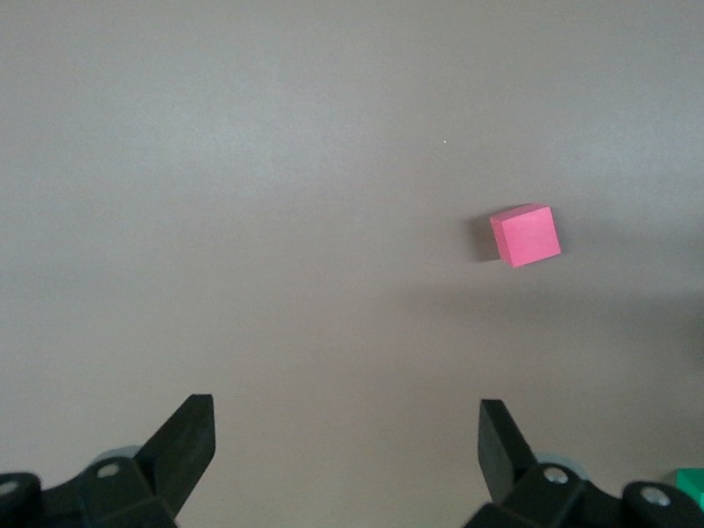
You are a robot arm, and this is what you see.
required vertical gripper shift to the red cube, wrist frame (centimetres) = up by 5.5
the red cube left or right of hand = right
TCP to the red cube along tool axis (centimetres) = 37.8
